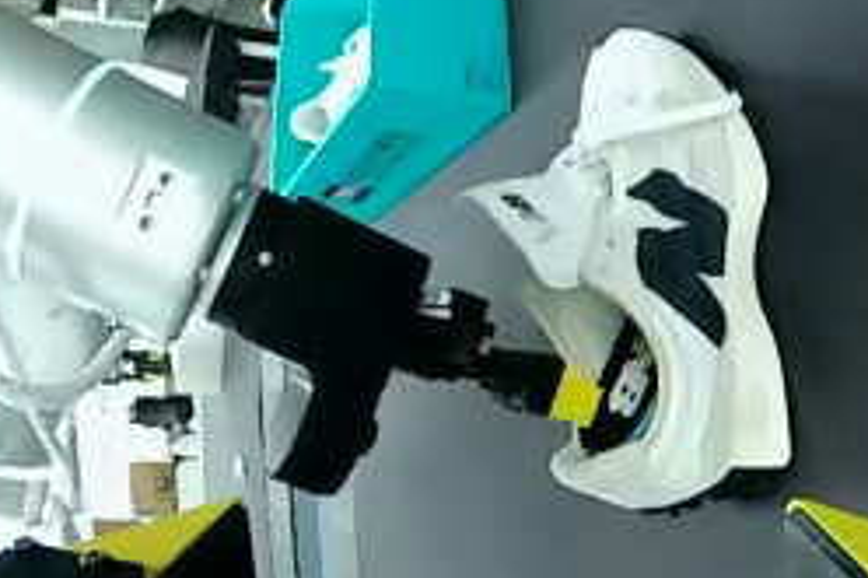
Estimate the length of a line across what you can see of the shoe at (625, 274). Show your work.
Actual span: about 13.2 cm
Opposite edges: (529, 304), (757, 235)
Span in the image = sqrt((757 - 529)^2 + (304 - 235)^2) = 238 px
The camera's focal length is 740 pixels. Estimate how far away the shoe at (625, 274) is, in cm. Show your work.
Distance from the camera = focal length * actual span / span in the image = 740 * 13.2 / 238 = 41.0 cm
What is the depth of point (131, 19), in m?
4.527
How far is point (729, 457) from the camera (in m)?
0.367
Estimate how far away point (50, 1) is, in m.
4.304
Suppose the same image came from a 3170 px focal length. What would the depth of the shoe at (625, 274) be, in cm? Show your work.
Distance from the camera = focal length * actual span / span in the image = 3170 * 13.2 / 238 = 175.8 cm
